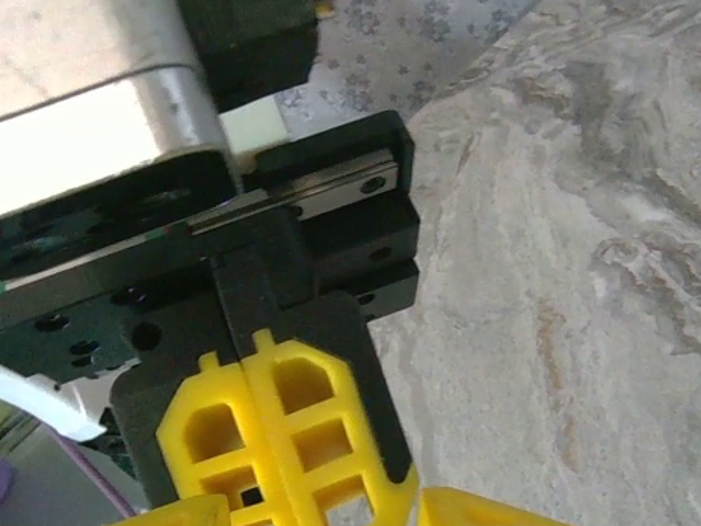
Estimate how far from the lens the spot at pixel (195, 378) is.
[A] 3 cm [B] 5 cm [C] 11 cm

C

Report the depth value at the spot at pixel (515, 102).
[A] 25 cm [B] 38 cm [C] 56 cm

C

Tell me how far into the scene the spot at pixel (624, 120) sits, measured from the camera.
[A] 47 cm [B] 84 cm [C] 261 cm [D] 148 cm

A

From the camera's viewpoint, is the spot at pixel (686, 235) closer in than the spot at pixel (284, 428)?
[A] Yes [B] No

B

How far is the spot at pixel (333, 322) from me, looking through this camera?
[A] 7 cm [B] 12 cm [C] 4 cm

B

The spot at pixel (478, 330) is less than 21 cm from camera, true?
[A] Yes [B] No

B

